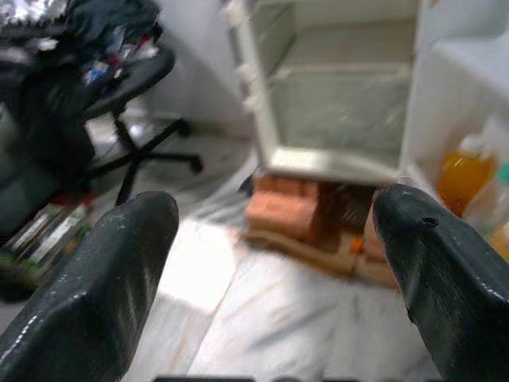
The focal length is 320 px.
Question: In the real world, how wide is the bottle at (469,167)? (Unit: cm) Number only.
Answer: 6.9

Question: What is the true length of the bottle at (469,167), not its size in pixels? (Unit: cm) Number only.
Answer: 11.1

